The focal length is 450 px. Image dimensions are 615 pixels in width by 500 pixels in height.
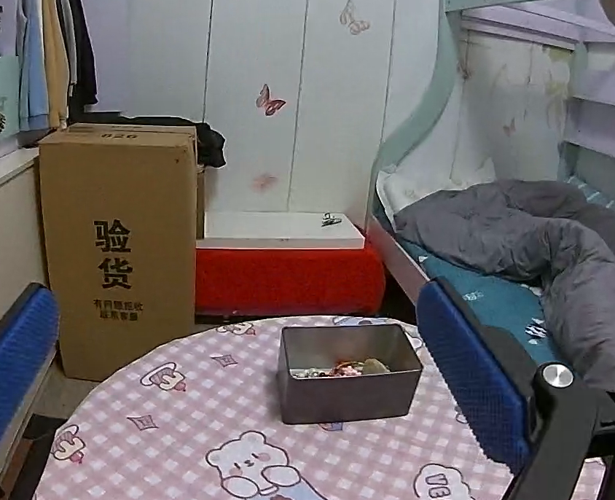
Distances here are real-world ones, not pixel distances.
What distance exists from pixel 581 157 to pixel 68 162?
241.3 cm

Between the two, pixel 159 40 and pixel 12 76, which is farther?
pixel 159 40

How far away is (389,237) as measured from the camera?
186.2cm

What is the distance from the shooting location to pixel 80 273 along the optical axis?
48.20 inches

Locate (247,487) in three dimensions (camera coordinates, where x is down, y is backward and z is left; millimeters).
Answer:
(224, -375, 46)

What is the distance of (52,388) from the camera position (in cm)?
129.3

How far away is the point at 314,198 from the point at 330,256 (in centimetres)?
38.4

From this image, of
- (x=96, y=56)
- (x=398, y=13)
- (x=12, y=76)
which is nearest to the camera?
(x=12, y=76)

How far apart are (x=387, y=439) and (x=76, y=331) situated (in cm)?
118.6

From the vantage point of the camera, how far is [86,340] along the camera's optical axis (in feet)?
4.340

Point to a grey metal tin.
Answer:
[348, 372]

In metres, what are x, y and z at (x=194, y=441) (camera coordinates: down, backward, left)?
(0.198, -0.417, 0.105)

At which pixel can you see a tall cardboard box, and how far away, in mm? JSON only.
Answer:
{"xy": [119, 247], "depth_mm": 1213}

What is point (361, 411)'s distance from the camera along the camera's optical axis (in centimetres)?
46.7

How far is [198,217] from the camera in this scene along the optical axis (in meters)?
1.604

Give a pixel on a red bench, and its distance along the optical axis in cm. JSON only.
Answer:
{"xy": [286, 272], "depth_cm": 173.9}

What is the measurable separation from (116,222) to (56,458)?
0.928 meters

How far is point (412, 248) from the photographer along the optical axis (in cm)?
167.2

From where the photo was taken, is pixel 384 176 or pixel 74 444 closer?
pixel 74 444

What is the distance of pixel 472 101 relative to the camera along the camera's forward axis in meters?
1.979
